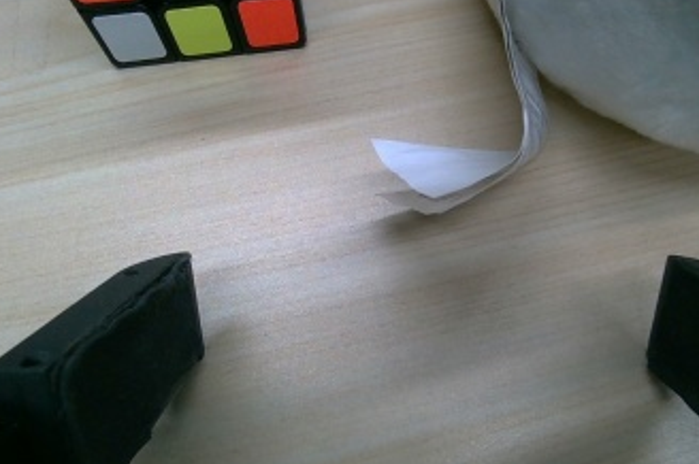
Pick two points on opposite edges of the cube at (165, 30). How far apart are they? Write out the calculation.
Physical span ~ 5.6 cm
Opposite edges: (90, 30), (305, 30)
Span in the image = 305 - 90 = 215 px
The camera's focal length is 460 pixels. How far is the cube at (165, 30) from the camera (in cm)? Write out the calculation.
Depth = focal length * physical span / span in the image = 460 * 5.6 / 215 = 12.0 cm
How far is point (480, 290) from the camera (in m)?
0.10
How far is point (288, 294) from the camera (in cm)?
10.3
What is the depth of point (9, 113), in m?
0.13
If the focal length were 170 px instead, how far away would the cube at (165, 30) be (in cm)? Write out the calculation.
Depth = focal length * physical span / span in the image = 170 * 5.6 / 215 = 4.4 cm
